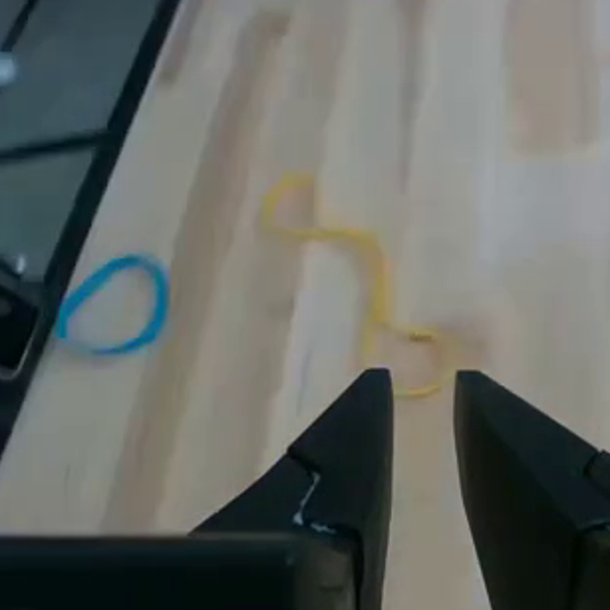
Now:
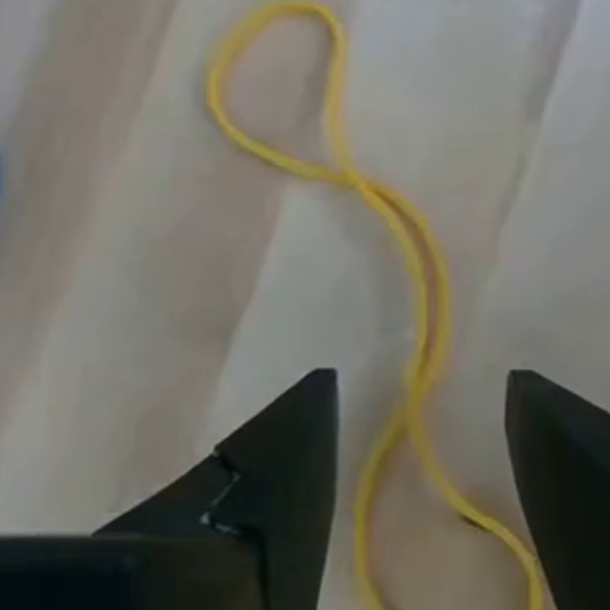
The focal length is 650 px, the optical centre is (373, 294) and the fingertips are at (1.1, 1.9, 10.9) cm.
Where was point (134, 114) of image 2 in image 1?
[230, 239]
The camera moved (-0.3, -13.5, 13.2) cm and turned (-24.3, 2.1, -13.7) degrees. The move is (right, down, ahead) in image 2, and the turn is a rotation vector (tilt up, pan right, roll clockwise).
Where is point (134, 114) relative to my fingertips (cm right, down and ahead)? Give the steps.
Same point in image 1: (230, 239)
Lens distortion: small
Corrected for the turn = (230, 239) rotated by (24.3, -2.1, 13.7) degrees = (237, -111)
Shift in y = -111 - 114 = -225 px
Pixels from centre = -111 - 294 = -405 px
Depth = (focal length * move down - pixels from centre * move ahead) / shift = (650 * (-13.5) - (-405) * 13.2) / (-225) = (-8775 - (-5346)) / (-225) = -3429 / (-225) = 15.2 cm
Right of the camera = (x - centre x) * depth / focal length = (134 - 373) * 15.2 / 650 = -5.6 cm
Down from the camera = (y - centre y) * depth / focal length = (114 - 294) * 15.2 / 650 = -4.2 cm
Offset = (right, down, depth) - fingertips = (-5.6, -4.2, 15.2) - (1.1, 1.9, 10.9) = (-6.7, -6.1, 4.3) cm
Is that point where the fingertips would close? no
